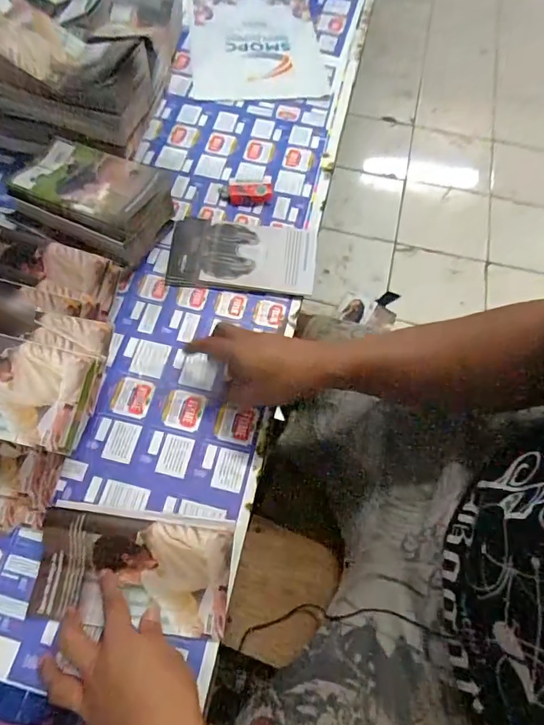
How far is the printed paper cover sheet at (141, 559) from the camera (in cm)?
42.1
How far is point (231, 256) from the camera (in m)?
0.58
